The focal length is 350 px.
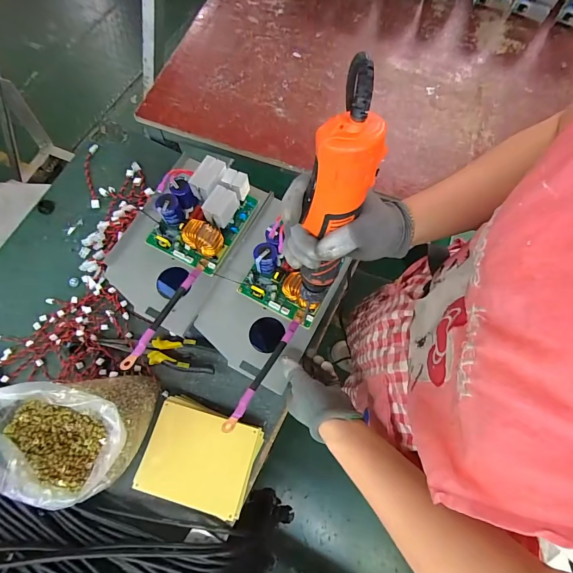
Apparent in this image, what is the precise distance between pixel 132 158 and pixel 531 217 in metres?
0.71

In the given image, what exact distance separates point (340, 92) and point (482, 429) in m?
0.67

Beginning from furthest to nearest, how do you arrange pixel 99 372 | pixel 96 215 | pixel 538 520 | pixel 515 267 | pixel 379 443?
pixel 96 215 → pixel 99 372 → pixel 379 443 → pixel 515 267 → pixel 538 520

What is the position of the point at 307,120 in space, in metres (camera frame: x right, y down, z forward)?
(0.040, -0.316, 0.666)

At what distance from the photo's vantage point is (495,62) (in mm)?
738

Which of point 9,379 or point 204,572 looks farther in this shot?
point 9,379

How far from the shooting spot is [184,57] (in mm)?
694

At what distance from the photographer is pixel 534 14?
0.77 meters

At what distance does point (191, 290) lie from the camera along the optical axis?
532mm

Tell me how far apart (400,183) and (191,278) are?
0.40m

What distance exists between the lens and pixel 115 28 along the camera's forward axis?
177.1 centimetres

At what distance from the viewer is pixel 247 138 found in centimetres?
65.5

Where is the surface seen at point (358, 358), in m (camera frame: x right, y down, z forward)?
(0.107, 0.107, 0.523)

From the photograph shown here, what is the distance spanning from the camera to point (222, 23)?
74.3 centimetres

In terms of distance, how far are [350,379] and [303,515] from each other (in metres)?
0.81

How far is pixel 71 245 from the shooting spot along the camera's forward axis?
0.66 metres

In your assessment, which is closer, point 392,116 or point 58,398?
point 58,398

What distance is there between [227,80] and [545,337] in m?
0.72

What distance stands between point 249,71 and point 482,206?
1.848ft

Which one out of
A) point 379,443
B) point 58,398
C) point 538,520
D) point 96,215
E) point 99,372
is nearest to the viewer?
point 538,520

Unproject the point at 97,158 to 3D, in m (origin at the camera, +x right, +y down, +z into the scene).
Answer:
(-0.378, -0.255, 0.703)

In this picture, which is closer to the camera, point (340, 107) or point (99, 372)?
point (99, 372)

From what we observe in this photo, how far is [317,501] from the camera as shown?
1194mm
